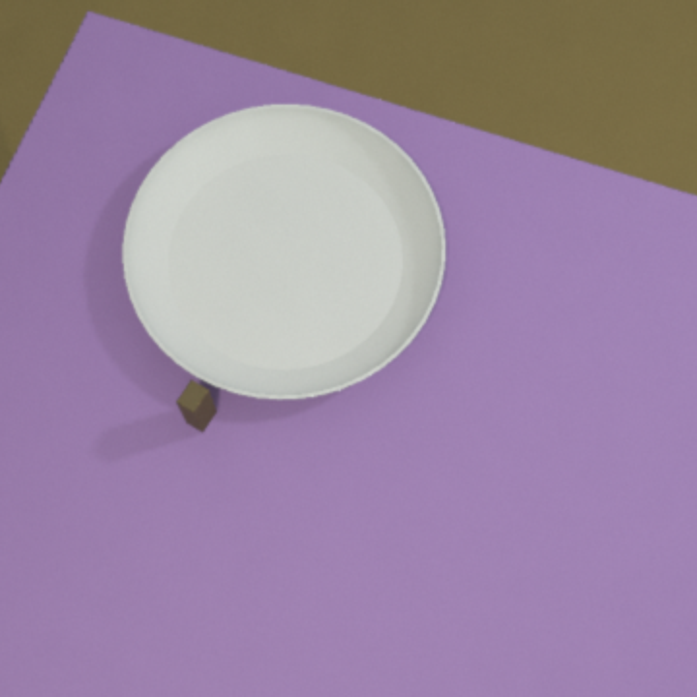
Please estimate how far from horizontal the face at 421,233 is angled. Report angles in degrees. 37
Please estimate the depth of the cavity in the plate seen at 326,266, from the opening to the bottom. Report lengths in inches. 1.0
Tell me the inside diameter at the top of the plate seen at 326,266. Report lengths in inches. 9.5
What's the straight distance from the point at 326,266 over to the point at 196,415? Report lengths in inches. 6.6
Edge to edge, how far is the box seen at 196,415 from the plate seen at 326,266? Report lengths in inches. 0.4
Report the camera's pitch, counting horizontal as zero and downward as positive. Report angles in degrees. 71
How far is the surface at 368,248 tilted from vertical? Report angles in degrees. 90
